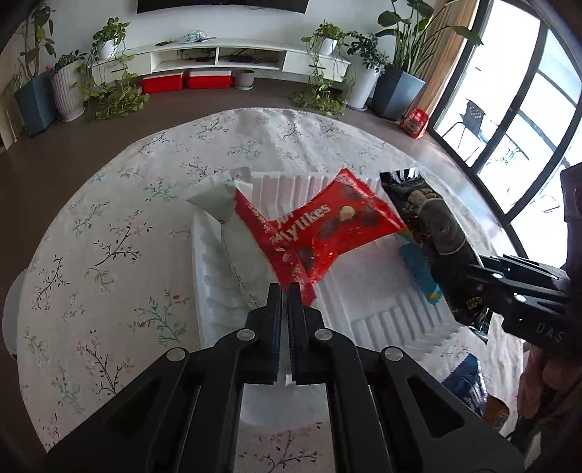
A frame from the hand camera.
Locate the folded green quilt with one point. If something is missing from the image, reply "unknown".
unknown

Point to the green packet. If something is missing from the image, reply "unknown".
unknown

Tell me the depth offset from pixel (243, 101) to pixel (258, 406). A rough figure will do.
About -51in.

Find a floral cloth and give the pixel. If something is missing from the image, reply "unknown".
(109, 233)

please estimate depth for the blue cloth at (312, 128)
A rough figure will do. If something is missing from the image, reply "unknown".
unknown

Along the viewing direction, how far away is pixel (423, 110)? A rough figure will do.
About 69in.

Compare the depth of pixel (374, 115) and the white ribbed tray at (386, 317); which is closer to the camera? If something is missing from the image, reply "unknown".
The white ribbed tray at (386, 317).

